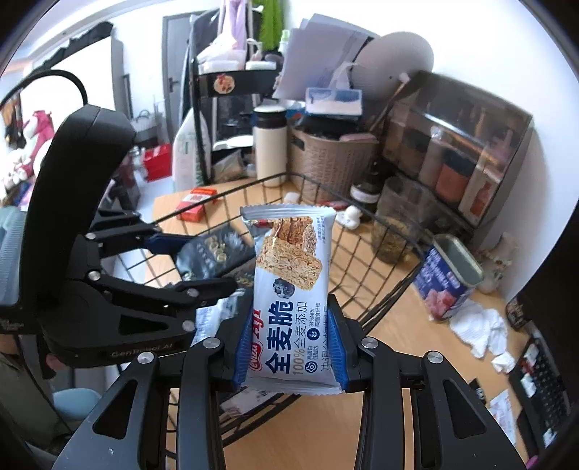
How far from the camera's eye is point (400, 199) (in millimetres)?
262

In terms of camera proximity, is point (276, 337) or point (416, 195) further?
point (416, 195)

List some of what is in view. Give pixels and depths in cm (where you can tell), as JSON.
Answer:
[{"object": "blue tin", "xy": [449, 278], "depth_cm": 22.8}, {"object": "keyboard", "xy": [543, 383]}, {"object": "white-blue cereal bar packet", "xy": [286, 289], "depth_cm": 10.6}]

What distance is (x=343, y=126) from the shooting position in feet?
1.241

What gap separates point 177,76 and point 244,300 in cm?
313.1

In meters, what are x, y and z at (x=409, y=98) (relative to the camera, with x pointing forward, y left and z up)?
(0.289, -0.212, 0.255)

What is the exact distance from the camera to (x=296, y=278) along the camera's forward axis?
0.108 m

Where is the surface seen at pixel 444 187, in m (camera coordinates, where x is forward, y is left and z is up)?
(0.274, -0.238, 0.085)

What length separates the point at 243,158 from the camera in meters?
0.602

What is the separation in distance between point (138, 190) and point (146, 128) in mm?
952

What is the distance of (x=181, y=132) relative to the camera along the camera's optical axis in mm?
440

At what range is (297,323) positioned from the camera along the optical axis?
3.97 inches

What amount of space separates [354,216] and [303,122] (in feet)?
0.618

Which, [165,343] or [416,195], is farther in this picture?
[416,195]

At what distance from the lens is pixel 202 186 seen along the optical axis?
52.4 centimetres

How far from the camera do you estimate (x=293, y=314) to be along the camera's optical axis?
102 millimetres

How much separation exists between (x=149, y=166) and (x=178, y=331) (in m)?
2.472
